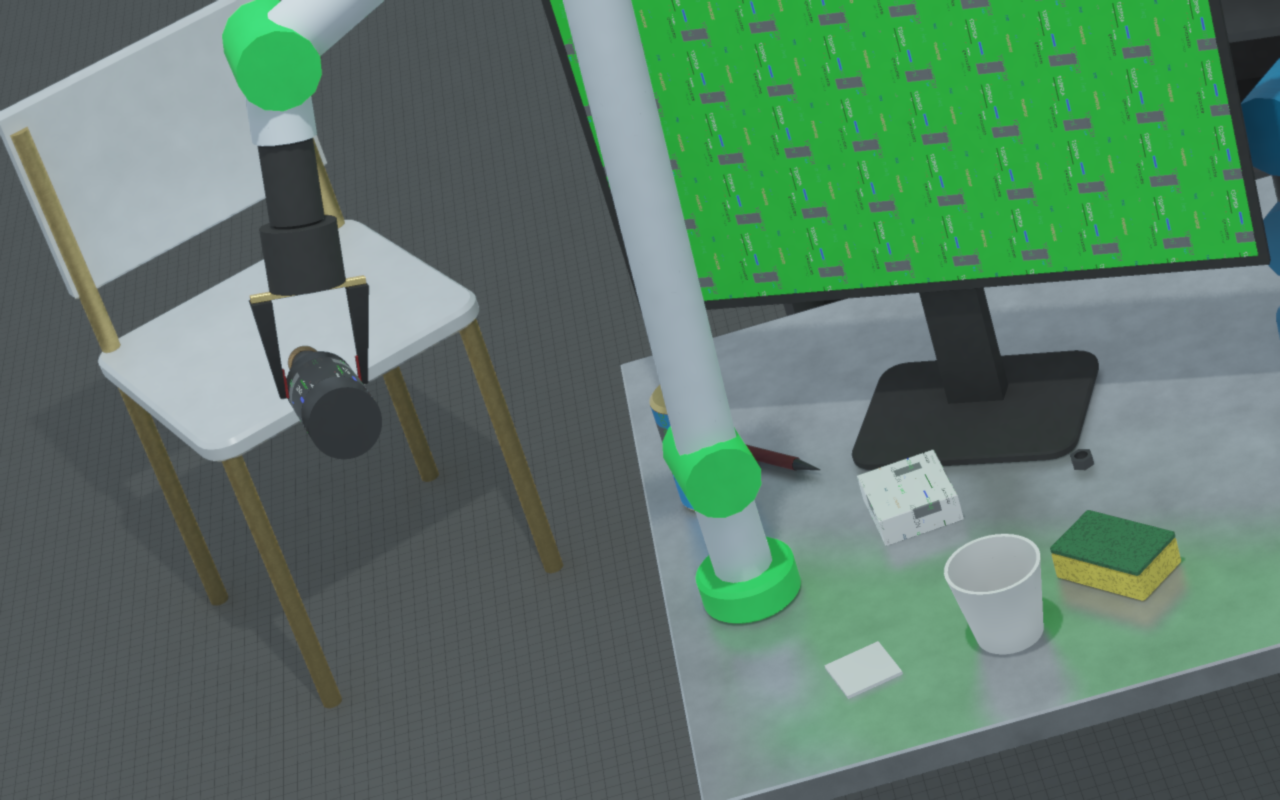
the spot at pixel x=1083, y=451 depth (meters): 2.86
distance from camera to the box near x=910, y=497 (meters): 2.84
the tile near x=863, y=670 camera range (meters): 2.69
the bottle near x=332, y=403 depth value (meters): 2.50
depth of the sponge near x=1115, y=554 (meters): 2.68
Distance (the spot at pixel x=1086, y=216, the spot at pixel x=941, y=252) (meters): 0.14
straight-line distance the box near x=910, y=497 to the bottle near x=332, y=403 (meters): 0.60
